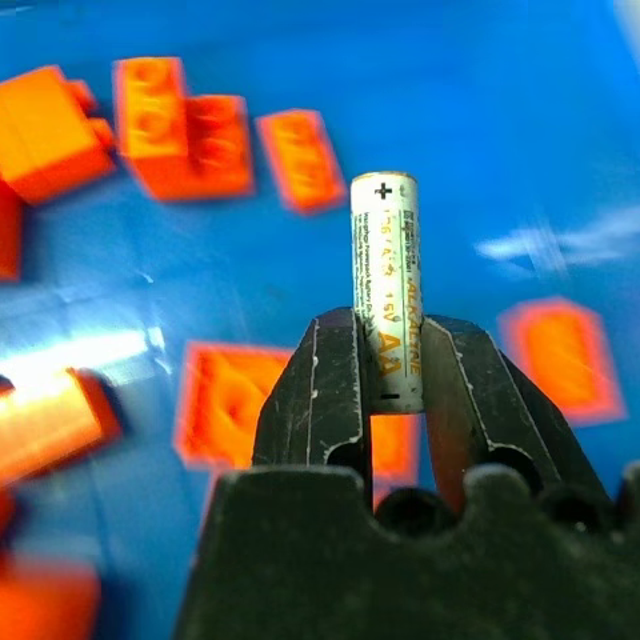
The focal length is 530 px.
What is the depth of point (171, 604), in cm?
14.6
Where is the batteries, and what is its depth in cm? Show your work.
Position in the image: (387, 284)
Edges: (384, 171), (390, 411)
Size in the image = √((390 − 384)² + (411 − 171)²) = 240 px
Physical size ≈ 5.1 cm
Distance from the camera = focal length × physical size ÷ size in the image = 530 × 5.1 ÷ 240 = 11.3 cm
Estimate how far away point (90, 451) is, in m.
0.15
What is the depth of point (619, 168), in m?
0.19
